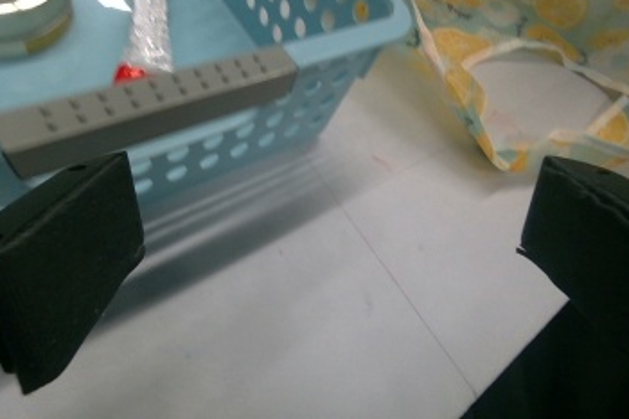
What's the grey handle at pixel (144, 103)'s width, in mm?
16
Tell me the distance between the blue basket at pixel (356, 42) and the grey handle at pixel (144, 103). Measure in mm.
77
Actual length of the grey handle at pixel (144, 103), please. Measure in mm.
80
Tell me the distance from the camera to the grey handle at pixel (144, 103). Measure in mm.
99
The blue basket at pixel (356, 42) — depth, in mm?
138
